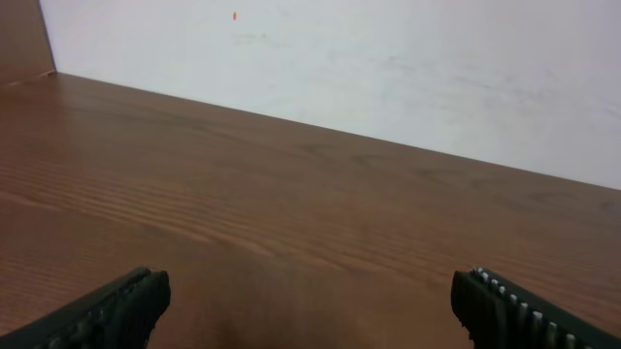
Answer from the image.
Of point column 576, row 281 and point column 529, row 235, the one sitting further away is point column 529, row 235.
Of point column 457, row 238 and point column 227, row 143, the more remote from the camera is point column 227, row 143.
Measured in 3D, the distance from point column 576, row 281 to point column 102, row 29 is 0.858 metres.
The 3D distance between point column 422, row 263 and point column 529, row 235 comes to 0.199 metres.
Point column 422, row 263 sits 0.362 metres from the camera.
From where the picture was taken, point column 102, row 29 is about 0.596 metres away.
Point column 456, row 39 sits 0.532 metres from the camera.
